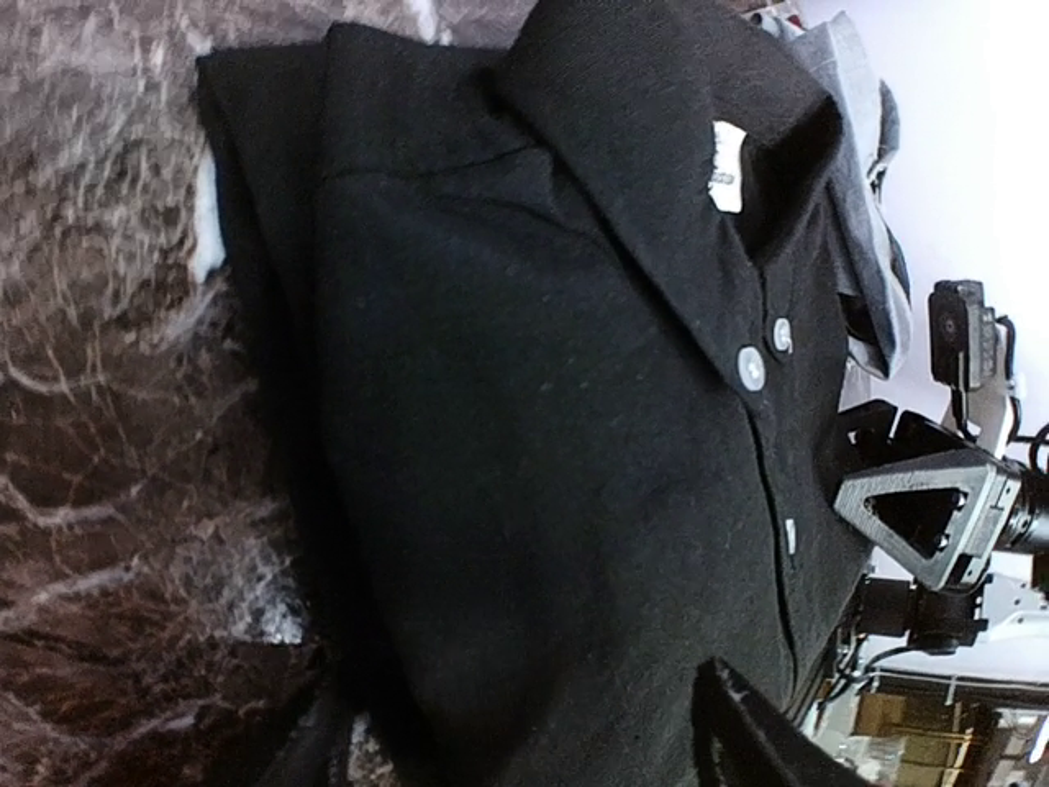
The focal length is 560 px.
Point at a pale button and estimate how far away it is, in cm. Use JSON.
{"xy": [748, 361], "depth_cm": 13.5}
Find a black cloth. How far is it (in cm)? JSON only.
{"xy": [504, 299], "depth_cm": 8.6}
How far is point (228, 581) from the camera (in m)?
0.082
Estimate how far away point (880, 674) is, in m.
0.644
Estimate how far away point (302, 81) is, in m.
0.078
